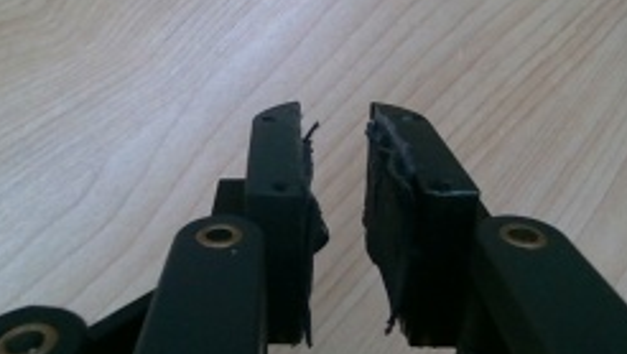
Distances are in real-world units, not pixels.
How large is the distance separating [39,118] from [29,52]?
20 mm

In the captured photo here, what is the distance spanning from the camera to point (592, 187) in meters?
0.194

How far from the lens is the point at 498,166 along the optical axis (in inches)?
7.33

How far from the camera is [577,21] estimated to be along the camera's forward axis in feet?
0.683

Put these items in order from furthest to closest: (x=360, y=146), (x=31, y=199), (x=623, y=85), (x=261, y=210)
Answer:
(x=623, y=85) → (x=360, y=146) → (x=31, y=199) → (x=261, y=210)

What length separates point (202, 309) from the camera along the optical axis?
62 mm

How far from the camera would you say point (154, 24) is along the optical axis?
16.4cm

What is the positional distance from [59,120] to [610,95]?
187 millimetres

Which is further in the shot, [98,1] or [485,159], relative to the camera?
[485,159]

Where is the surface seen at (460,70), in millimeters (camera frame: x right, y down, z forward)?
(50, -37, 190)

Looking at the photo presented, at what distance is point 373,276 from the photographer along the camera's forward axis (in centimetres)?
16.7

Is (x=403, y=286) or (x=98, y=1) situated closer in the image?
(x=403, y=286)

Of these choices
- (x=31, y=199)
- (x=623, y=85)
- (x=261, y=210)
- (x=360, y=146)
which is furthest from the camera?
(x=623, y=85)

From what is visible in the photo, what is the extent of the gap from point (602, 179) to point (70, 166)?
0.173 m

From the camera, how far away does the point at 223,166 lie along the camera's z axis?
161 millimetres

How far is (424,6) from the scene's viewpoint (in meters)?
0.192

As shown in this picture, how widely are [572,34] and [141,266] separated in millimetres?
171

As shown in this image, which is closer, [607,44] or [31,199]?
[31,199]

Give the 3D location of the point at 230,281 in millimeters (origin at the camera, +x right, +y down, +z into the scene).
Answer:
(-10, 12, 66)

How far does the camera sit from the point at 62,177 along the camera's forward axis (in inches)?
5.86

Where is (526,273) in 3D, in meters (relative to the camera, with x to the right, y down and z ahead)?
(0.025, 0.011, 0.068)

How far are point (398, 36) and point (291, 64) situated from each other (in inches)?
1.56
